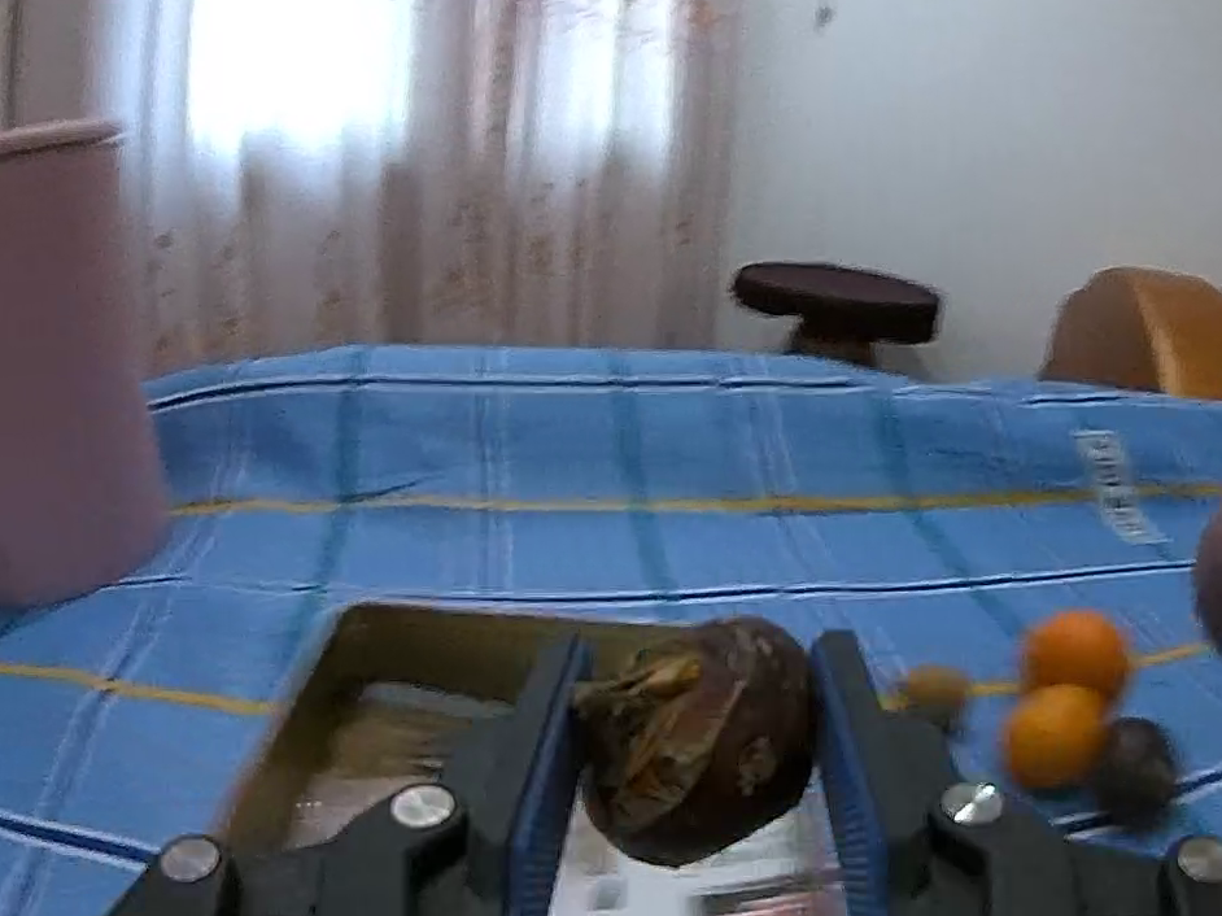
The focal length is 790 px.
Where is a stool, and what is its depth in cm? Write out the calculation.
Position in the image: (838, 304)
Edge pixels: (732, 294), (937, 333)
Size in the image = sqrt((937 - 732)^2 + (333 - 294)^2) = 209 px
Real size: about 58.0 cm
Depth = focal length * real size / size in the image = 790 * 58.0 / 209 = 219.2 cm
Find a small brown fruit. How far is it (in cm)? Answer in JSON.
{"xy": [937, 685], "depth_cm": 27.4}
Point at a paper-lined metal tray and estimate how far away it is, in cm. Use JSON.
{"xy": [413, 672], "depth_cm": 25.7}
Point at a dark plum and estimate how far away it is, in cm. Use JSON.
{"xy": [1139, 771], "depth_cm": 22.3}
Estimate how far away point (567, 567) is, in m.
0.365
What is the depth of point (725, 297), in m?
2.610
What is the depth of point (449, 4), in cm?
119.2
